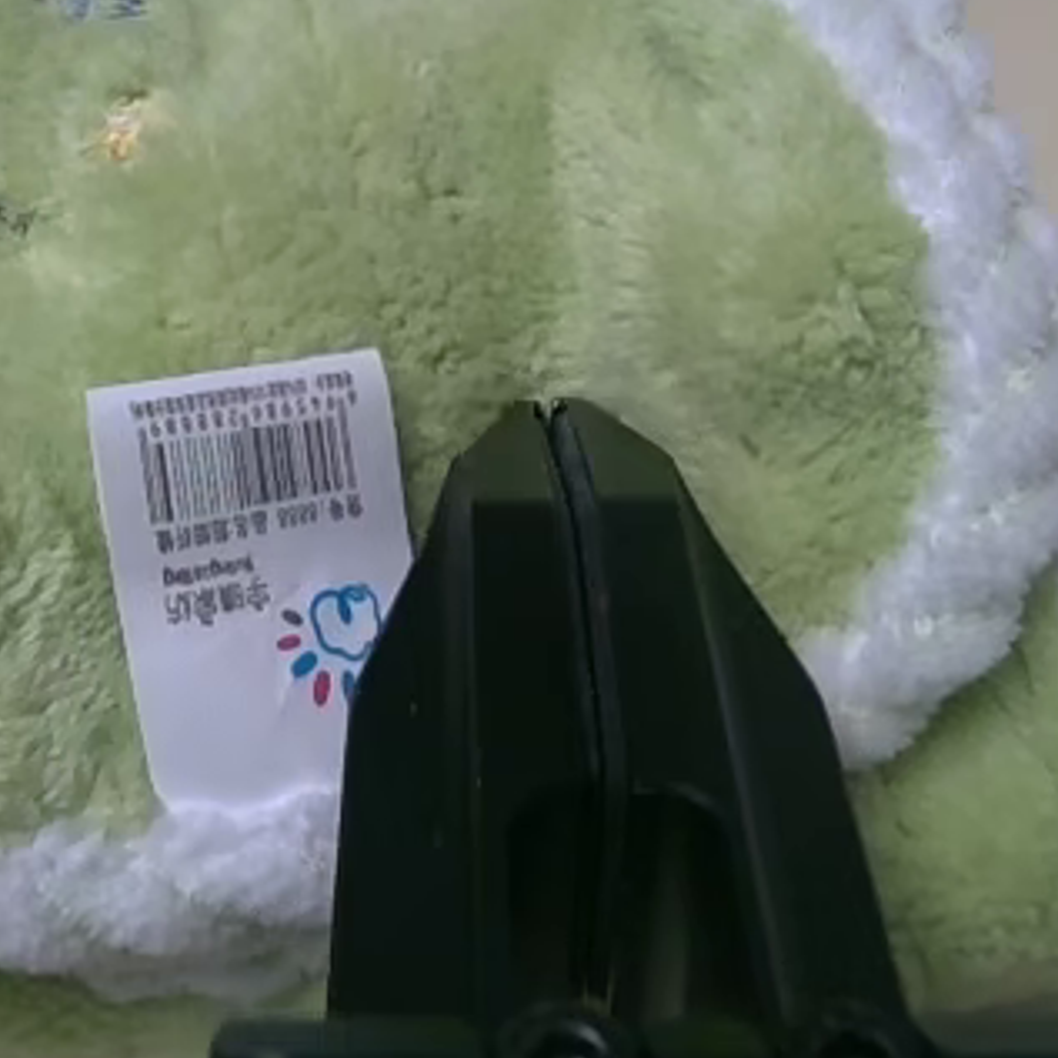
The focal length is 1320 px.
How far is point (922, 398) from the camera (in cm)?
10.7
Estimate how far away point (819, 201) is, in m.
0.112
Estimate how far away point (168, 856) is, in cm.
10.9
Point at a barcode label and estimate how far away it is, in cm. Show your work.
Position in the image: (245, 495)
Edges: (233, 367), (293, 790)
Apparent size = √((293 - 233)² + (790 - 367)²) = 427 px
Actual size ≈ 3.9 cm
Depth = focal length · actual size / apparent size = 1320 · 3.9 / 427 = 12.1 cm
